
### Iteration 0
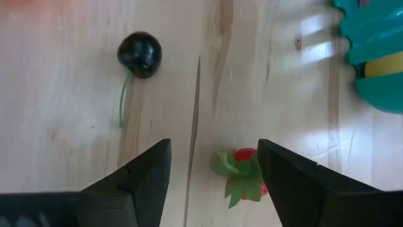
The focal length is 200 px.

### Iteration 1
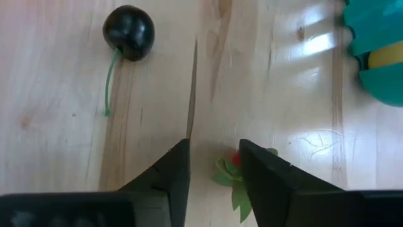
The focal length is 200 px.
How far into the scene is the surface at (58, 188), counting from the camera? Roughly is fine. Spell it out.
Ten centimetres.
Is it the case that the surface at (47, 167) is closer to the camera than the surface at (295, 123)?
Yes.
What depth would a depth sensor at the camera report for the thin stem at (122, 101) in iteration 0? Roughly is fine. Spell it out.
Twelve centimetres.
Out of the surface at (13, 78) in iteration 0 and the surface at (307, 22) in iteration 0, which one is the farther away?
The surface at (307, 22) in iteration 0.
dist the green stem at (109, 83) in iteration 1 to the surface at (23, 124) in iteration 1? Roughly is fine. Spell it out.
Four centimetres.
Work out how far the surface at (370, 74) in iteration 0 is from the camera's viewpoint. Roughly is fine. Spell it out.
Seventeen centimetres.
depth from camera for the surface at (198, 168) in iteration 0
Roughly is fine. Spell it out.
Fourteen centimetres.
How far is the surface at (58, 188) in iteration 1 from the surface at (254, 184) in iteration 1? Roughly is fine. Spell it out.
Nine centimetres.
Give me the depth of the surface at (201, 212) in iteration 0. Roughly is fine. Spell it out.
Fourteen centimetres.
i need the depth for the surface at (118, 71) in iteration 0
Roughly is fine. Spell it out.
Twelve centimetres.
